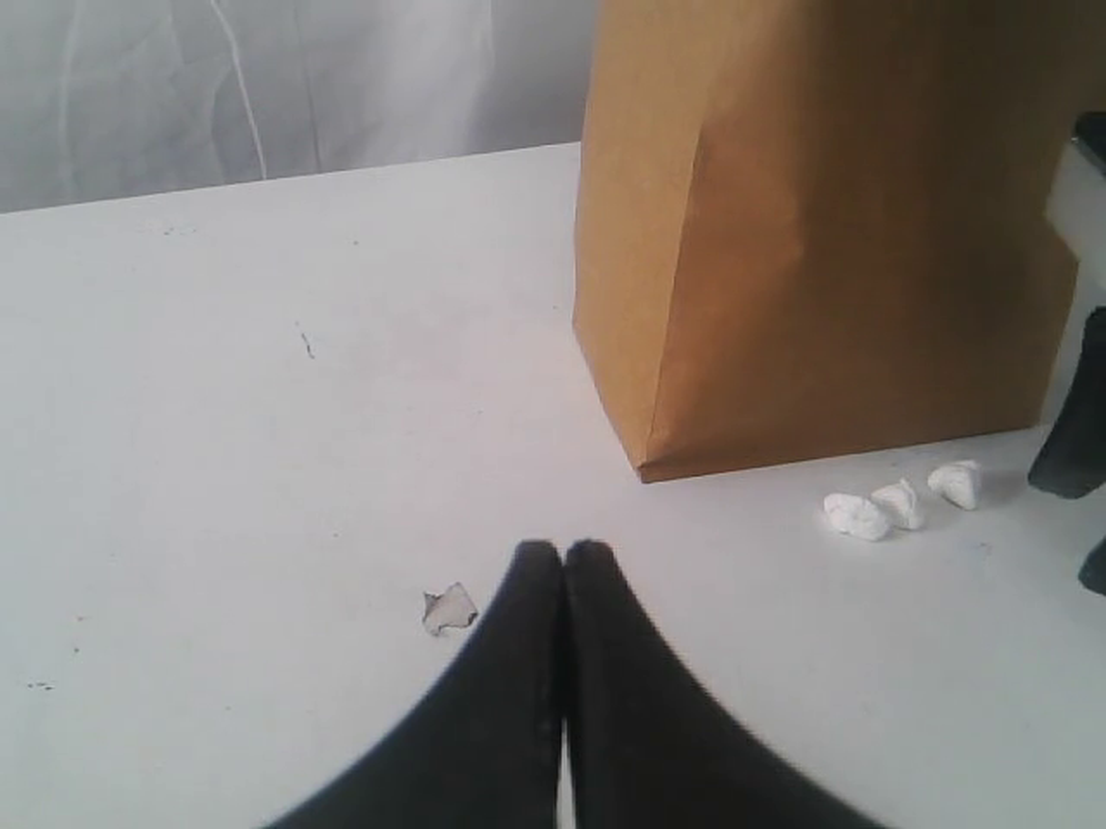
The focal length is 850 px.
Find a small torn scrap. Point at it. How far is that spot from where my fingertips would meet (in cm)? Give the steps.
Where the fingertips would meet: pixel (561, 602), depth: about 12.0 cm
Small torn scrap: pixel (446, 605), depth: about 33.3 cm
Forward = object depth - fingertip depth = 33.3 - 12.0 = 21.3 cm
Right of the fingertips: about -4.2 cm
Down from the fingertips: about 5.8 cm
Straight-line distance = sqrt(forward^2 + right^2 + down^2) = sqrt(21.3^2 + (-4.2)^2 + 5.8^2) = 22.5 cm
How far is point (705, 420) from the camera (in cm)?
37.5
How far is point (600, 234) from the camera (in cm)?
42.1
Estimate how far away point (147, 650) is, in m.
0.31
